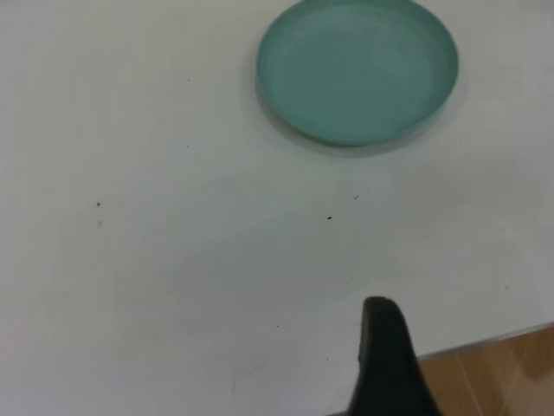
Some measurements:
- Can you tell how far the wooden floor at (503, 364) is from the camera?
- It's 411 millimeters away.
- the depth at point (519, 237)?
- 454 millimeters from the camera.
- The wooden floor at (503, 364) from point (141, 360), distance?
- Best guess: 281 millimeters.
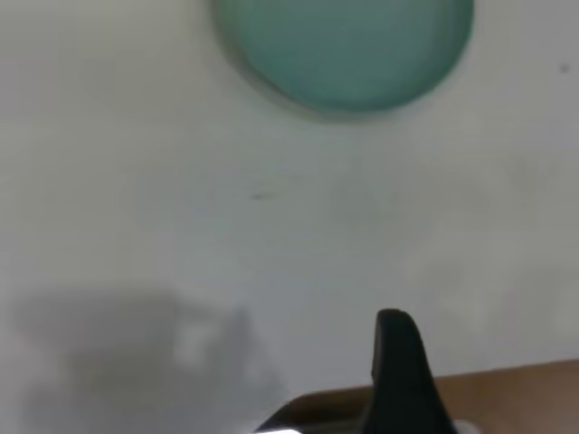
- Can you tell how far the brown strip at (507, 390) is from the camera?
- It's 421 millimeters away.
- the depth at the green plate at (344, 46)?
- 418 millimeters from the camera.
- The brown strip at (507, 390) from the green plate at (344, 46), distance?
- Best guess: 286 millimeters.
